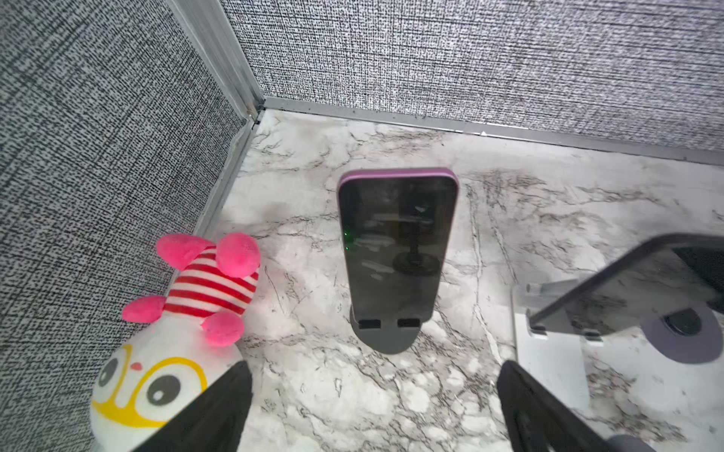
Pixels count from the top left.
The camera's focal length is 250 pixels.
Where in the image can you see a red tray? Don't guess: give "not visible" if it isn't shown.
not visible
